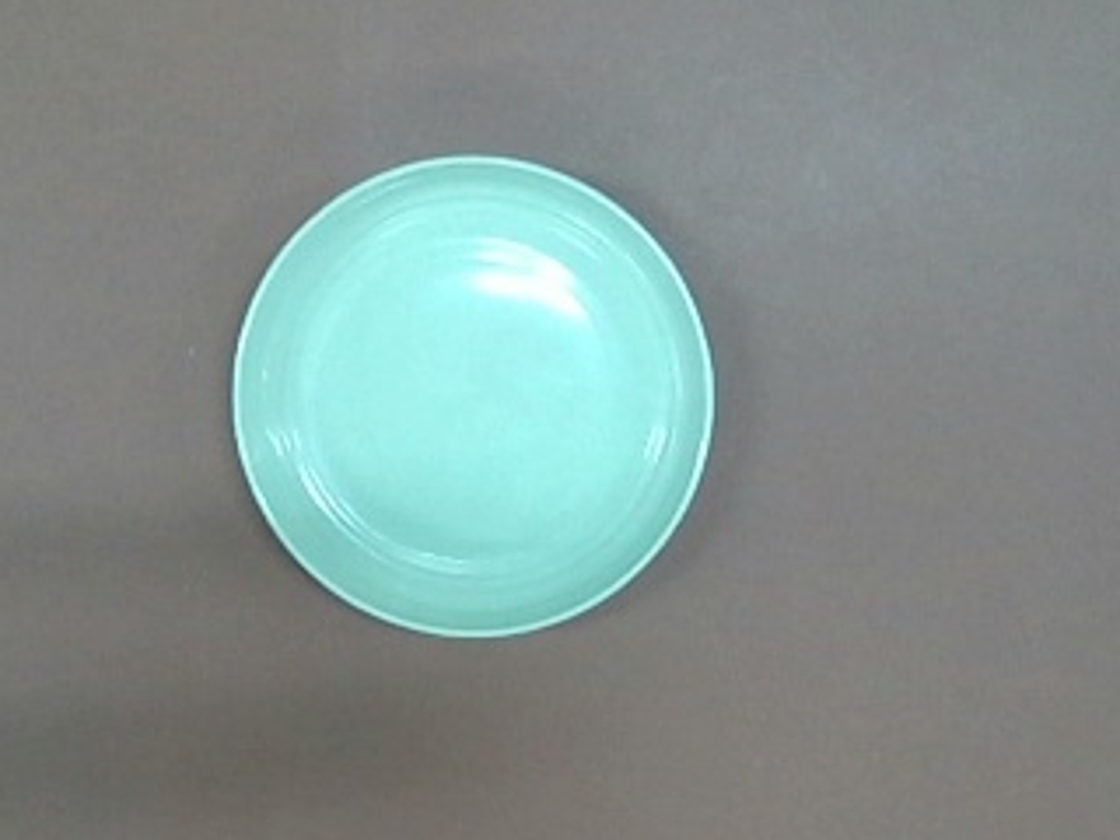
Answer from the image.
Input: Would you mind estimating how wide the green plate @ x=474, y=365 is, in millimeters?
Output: 197 mm
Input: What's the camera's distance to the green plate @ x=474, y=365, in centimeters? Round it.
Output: I'd estimate 58 cm.
